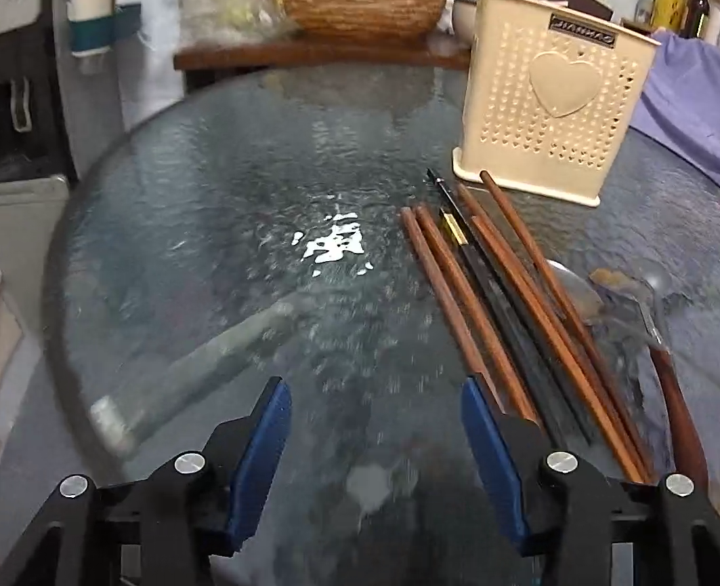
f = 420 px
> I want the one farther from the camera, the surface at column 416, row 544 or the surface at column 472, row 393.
the surface at column 416, row 544
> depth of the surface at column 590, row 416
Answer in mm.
about 166 mm
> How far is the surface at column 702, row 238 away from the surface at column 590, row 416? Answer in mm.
about 291 mm
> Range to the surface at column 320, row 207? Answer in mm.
about 279 mm
